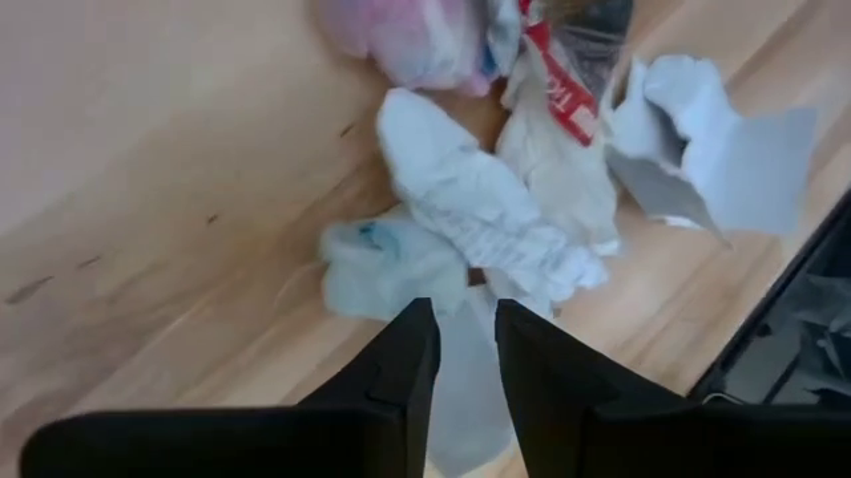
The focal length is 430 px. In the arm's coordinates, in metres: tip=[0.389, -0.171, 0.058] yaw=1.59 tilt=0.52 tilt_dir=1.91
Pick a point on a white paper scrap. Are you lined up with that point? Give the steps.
White paper scrap: at (474, 218)
Going straight down, the gripper lands at: (439, 303)
Gap right in the picture ≈ 0.012 m
Gap up in the picture ≈ 0.024 m
Picture right, in the arm's axes = (cos(yaw), sin(yaw)) = (cos(1.59), sin(1.59)) = (-0.019, 1.000)
Picture up, in the arm's axes = (-sin(yaw), cos(yaw)) = (-1.000, -0.019)
Move = gap right × picture right + gap up × picture up = 0.012 × (-0.019, 1.000) + 0.024 × (-1.000, -0.019) = (-0.024, 0.012) m
Goal = tip + move = (0.389, -0.171) + (-0.024, 0.012) = (0.365, -0.159) m
Distance to move = √((-0.024)² + 0.012²) = 0.027 m
Lined up (within 0.02 m)? 0.027 ≥ 0.02, so no
